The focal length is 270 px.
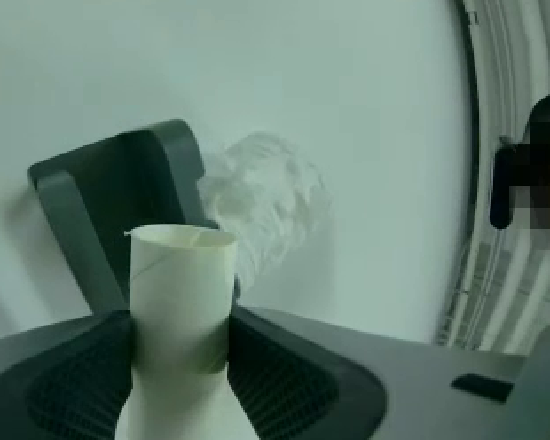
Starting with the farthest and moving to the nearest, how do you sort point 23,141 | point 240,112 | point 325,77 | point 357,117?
1. point 357,117
2. point 325,77
3. point 240,112
4. point 23,141

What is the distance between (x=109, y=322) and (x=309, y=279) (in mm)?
341

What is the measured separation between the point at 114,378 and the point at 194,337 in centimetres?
3.0

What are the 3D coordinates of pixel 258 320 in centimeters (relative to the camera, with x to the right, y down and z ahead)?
(-0.4, 3.2, 8.7)

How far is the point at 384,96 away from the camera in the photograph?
45.3 centimetres

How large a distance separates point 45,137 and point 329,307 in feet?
1.494

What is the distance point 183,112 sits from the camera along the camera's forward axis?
19.8cm

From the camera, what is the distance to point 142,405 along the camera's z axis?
0.282ft

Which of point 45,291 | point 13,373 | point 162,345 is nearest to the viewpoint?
point 13,373

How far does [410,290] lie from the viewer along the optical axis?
0.814 m

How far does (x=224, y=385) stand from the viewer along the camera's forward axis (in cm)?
10.1

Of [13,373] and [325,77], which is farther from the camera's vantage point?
[325,77]

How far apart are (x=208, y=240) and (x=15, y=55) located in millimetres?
175

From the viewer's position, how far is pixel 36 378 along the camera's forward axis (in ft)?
0.121

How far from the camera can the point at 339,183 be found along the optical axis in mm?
392

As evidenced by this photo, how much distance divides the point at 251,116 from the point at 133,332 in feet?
0.728

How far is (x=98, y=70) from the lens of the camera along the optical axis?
0.140 metres

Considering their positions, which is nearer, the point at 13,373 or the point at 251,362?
the point at 13,373

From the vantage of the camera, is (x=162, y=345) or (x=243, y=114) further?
(x=243, y=114)

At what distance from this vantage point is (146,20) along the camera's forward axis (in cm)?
15.5

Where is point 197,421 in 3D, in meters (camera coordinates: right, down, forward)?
(-0.024, 0.080, 0.093)

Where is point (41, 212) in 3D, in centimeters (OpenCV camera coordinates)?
(-15.7, -0.2, 13.7)

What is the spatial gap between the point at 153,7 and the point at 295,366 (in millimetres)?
239
